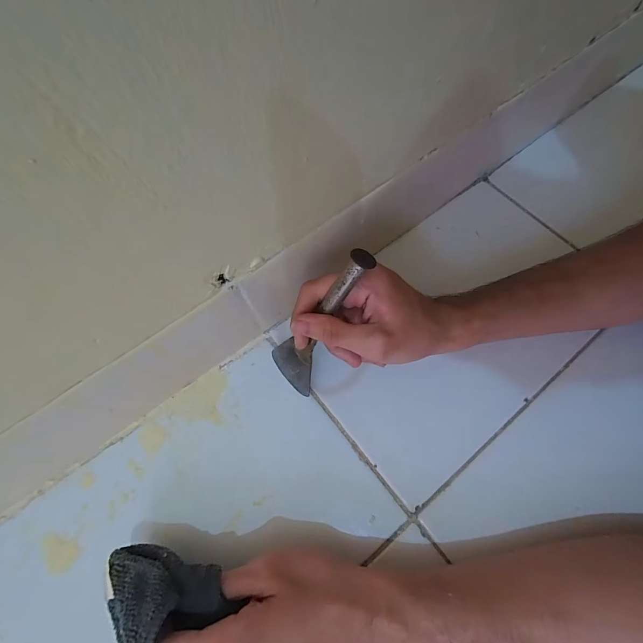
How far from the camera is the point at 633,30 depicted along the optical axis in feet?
1.049

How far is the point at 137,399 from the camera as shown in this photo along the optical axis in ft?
0.980

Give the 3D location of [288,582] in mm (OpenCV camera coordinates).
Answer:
(-21, 164, 207)

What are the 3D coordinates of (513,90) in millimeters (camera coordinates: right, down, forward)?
(150, -181, 258)

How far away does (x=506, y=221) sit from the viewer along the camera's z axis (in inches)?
13.99

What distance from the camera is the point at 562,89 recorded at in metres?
0.323

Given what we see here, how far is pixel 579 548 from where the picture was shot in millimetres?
232

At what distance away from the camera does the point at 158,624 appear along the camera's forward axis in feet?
0.617

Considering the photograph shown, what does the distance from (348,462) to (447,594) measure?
0.104 metres

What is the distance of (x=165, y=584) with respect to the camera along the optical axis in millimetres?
210

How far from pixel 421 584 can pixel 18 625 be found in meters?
0.299

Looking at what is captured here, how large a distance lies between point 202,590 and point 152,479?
0.103 m

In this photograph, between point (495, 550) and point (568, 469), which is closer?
point (495, 550)

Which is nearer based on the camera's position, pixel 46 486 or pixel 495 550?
pixel 495 550

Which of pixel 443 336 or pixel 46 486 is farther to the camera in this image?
pixel 46 486

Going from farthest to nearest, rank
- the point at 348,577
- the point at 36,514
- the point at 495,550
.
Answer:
the point at 36,514, the point at 495,550, the point at 348,577

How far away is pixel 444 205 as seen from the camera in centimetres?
36.0

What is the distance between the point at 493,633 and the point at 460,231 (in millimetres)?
326

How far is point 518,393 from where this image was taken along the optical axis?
29.0 cm

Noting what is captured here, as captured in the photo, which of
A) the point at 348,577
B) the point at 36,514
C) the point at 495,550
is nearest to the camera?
the point at 348,577

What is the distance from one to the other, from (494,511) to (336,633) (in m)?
0.161

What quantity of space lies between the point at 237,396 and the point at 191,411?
0.042 meters

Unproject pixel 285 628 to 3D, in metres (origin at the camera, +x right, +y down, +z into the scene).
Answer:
(-0.021, 0.178, 0.192)
